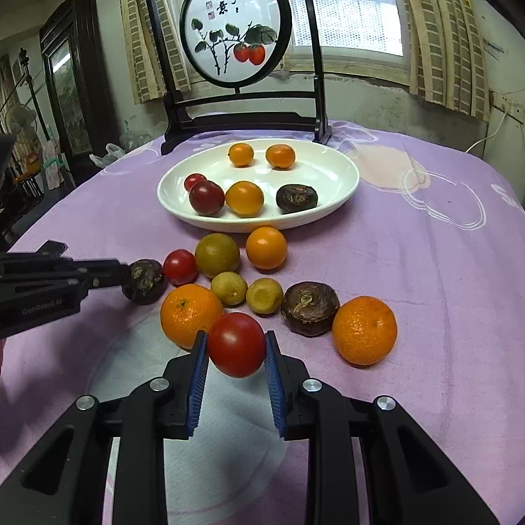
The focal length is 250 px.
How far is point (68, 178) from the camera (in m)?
1.482
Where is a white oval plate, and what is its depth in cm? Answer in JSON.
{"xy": [323, 168], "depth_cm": 31.6}
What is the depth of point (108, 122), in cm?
123.5
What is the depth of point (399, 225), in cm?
22.8
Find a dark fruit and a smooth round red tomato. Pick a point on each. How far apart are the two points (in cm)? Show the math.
Dark fruit: pixel (310, 305), depth ≈ 16.1 cm
Smooth round red tomato: pixel (236, 345), depth ≈ 10.4 cm
Offset across the image ≈ 5.1 cm
Depth offset = 16.1 - 10.4 = 5.7 cm
Distance = √(offset across the image² + depth offset²) = √(5.1² + 5.7²) = 7.6 cm
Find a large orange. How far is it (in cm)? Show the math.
Position in the image: (191, 309)
Edge pixels: (166, 336), (209, 289)
Apparent size = √((209 - 166)² + (336 - 289)²) = 64 px
Actual size ≈ 4.3 cm
Distance = focal length × actual size / apparent size = 250 × 4.3 / 64 = 16.8 cm
